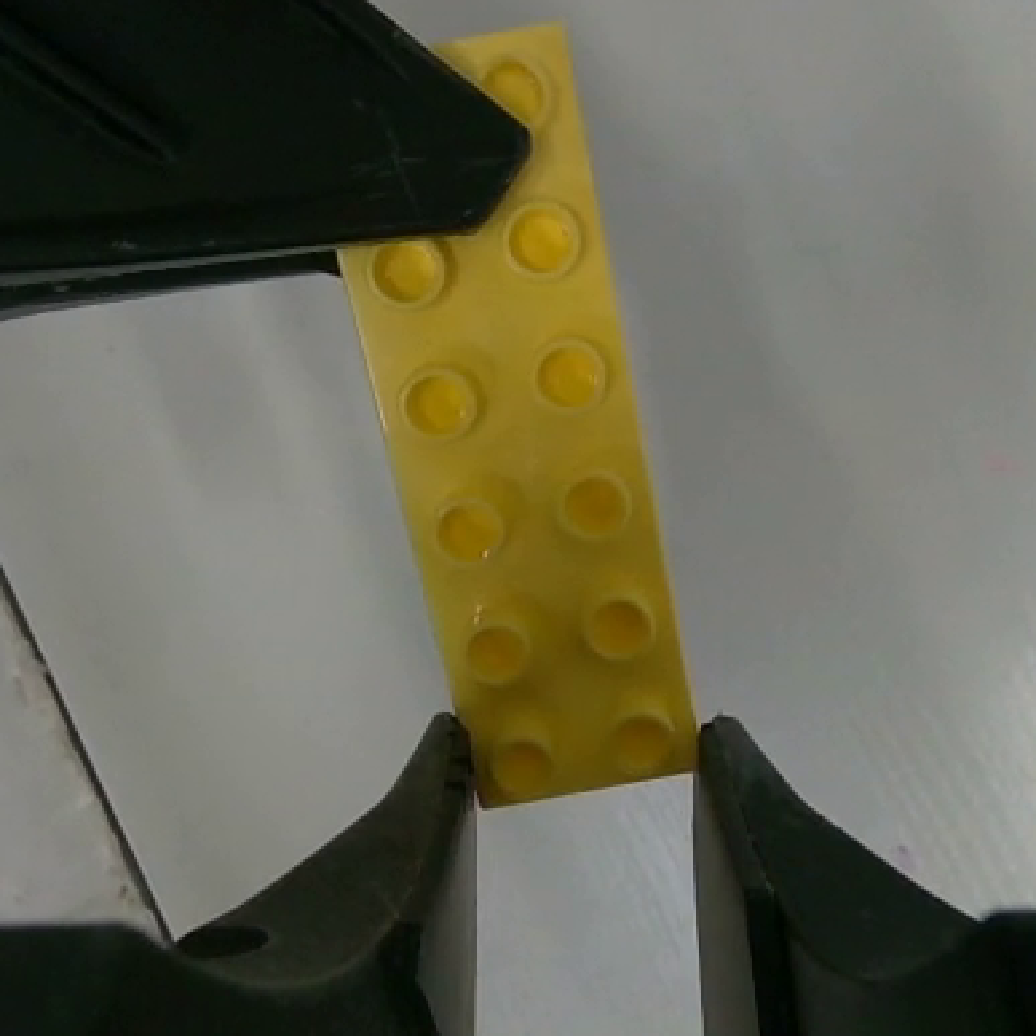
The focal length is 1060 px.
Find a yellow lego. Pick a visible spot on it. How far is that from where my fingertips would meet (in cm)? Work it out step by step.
Where the fingertips would meet: at (593, 740), depth: about 14.9 cm
Yellow lego: at (491, 327), depth: about 12.5 cm
Ahead = object depth - fingertip depth = 12.5 - 14.9 = -2.4 cm
Right of the fingertips: about -1.2 cm
Down from the fingertips: about -5.2 cm
Distance = sqrt(ahead^2 + right^2 + down^2) = sqrt((-2.4)^2 + (-1.2)^2 + (-5.2)^2) = 5.9 cm
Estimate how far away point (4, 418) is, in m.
0.386
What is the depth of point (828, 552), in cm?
28.8
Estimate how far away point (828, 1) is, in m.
0.271
